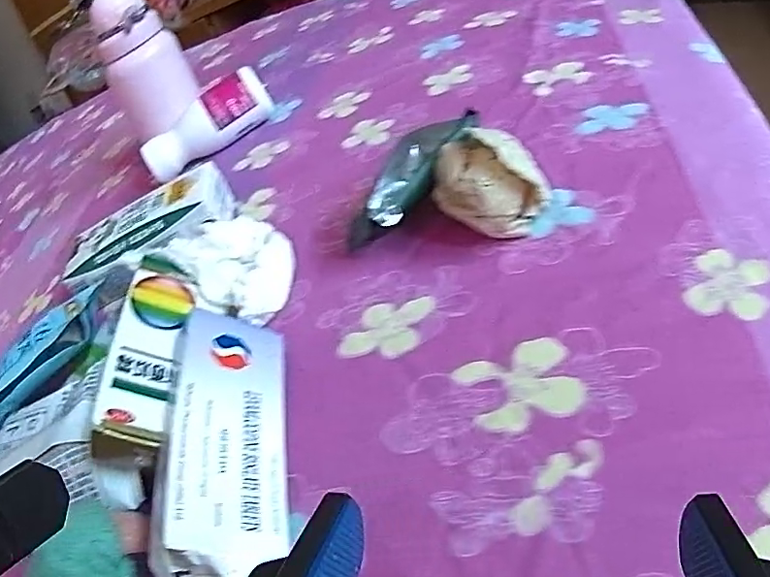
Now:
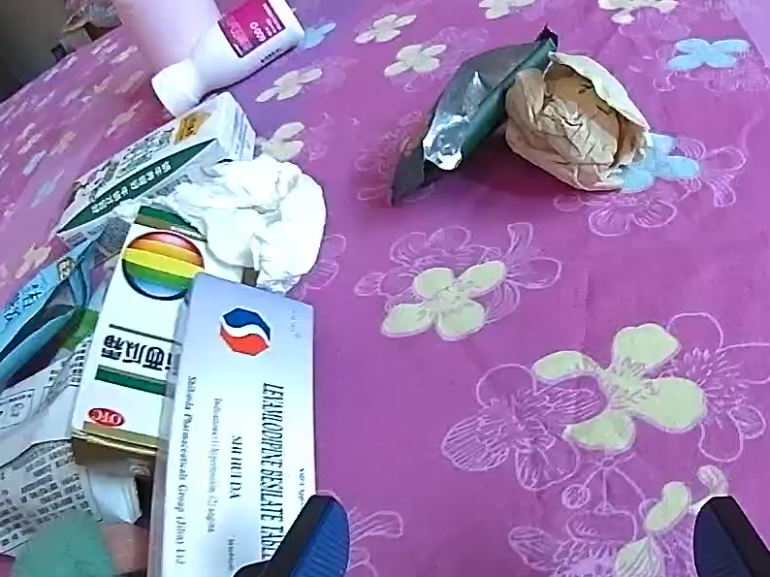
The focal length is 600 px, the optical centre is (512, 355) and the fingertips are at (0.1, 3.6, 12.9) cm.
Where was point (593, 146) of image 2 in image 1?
[501, 202]
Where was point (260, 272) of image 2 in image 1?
[241, 308]
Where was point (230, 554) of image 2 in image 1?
[217, 517]
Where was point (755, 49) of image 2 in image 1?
[653, 111]
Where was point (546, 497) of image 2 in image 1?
[461, 469]
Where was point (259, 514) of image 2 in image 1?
[241, 486]
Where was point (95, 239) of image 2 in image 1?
[98, 285]
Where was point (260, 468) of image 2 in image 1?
[242, 452]
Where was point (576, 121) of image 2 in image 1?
[487, 183]
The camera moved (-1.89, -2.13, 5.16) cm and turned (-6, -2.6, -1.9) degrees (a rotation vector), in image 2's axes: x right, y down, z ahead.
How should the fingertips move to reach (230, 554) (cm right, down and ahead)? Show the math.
In image 1: (217, 517)
Lens distortion: large, but it mostly cancels out here
Without the rotation = (217, 517) rotated by (6, 2.6, 1.9) degrees = (252, 440)
Parallax in y = 440 - 554 = -114 px
Pixels from centre = 440 - 355 = 85 px
Depth = (focal length * move down - pixels from centre * move ahead) / parallax = (600 * (-2.13) - 85 * 5.16) / (-114) = (-1278 - 438.6) / (-114) = -1716.6 / (-114) = 15.1 cm
Right of the camera ~ -8.1 cm
Down from the camera ~ 5.7 cm
From the fingertips = (right, down, depth) - fingertips = (-8.1, 5.7, 15.1) - (0.1, 3.6, 12.9) = (-8.2, 2.1, 2.2) cm
Between the fingers? no
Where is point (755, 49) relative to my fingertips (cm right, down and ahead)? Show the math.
In image 1: (653, 111)
Lens distortion: too large to triangulate
Estimated depth ~ 25.5 cm
Right of the camera ~ 12.2 cm
Down from the camera ~ -15.3 cm
From the fingertips = (right, down, depth) - fingertips = (12.2, -15.3, 25.5) - (0.1, 3.6, 12.9) = (12.1, -18.9, 12.6) cm
Between the fingers? no
